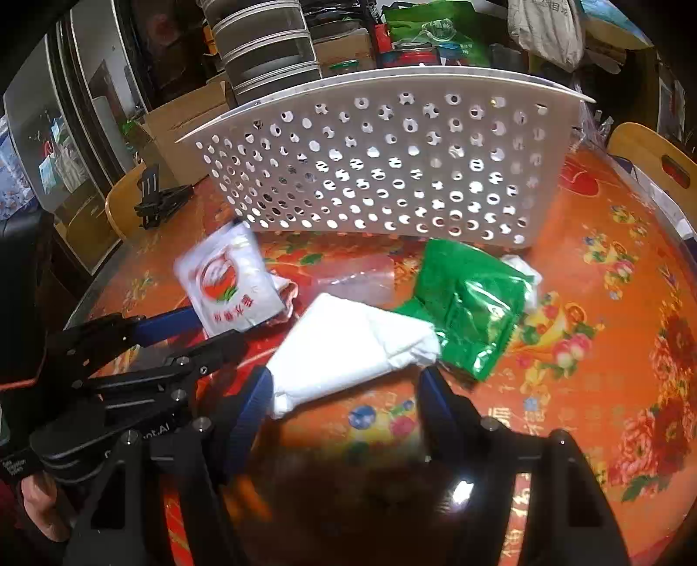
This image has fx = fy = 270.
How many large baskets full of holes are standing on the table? There is one large basket with holes on the table.
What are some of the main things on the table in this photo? Perforated basket, green packet, folded white cloth or tissue, printed white packet
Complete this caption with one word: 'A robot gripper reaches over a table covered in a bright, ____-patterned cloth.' Floral
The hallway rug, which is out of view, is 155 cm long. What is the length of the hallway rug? The hallway rug is 155 cm long.
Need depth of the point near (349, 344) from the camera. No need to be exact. 13 centimeters
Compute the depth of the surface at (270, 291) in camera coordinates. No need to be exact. 15 centimeters
